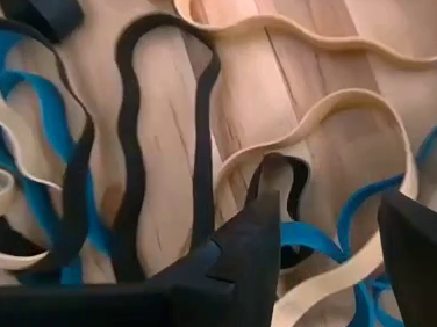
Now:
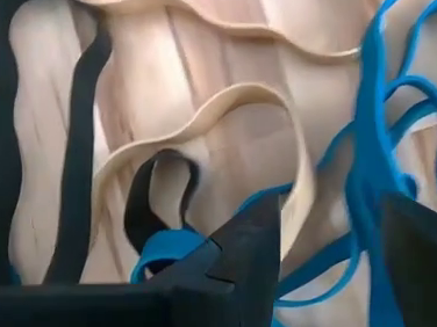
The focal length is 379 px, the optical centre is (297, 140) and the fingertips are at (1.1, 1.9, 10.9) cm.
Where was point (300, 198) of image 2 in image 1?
[406, 191]
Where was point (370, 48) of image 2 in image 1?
out of view
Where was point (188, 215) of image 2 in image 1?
[300, 209]
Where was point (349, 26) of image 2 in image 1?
[435, 33]
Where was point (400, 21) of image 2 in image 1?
out of view
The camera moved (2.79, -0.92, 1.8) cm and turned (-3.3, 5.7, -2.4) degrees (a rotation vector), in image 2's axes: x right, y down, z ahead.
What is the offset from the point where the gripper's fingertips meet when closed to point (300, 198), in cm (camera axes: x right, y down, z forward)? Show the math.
Match in image 1: (406, 191)
Lens distortion: small
With the camera's turn undone = (406, 191) rotated by (3.3, -5.7, 2.4) degrees = (364, 172)
Disparity in x = 364 − 300 = 64 px
Pixels from centre = 364 − 297 = 67 px
Depth = (focal length × move right − pixels from centre × move ahead) ÷ disparity = (379 × 2.79 − 67 × 1.8) ÷ 64 = (1057.41 − 120.6) ÷ 64 = 936.81 ÷ 64 = 14.6 cm
Right of the camera = (x − centre x) × depth ÷ focal length = (300 − 297) × 14.6 ÷ 379 = 0.1 cm
Down from the camera = (y − centre y) × depth ÷ focal length = (198 − 140) × 14.6 ÷ 379 = 2.2 cm
Offset = (right, down, depth) − fingertips = (0.1, 2.2, 14.6) − (1.1, 1.9, 10.9) = (-1.0, 0.3, 3.7) cm
Between the fingers? no
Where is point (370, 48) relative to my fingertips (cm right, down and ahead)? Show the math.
Match in image 1: out of view, so can't triangulate
Depth ≈ 13.9 cm
Right of the camera = (x − centre x) × depth ÷ focal length = (370 − 297) × 13.9 ÷ 379 = 2.7 cm
Down from the camera = (y − centre y) × depth ÷ focal length = (48 − 140) × 13.9 ÷ 379 = -3.4 cm
Offset = (right, down, depth) − fingertips = (2.7, -3.4, 13.9) − (1.1, 1.9, 10.9) = (1.6, -5.3, 3.0) cm
Between the fingers? no
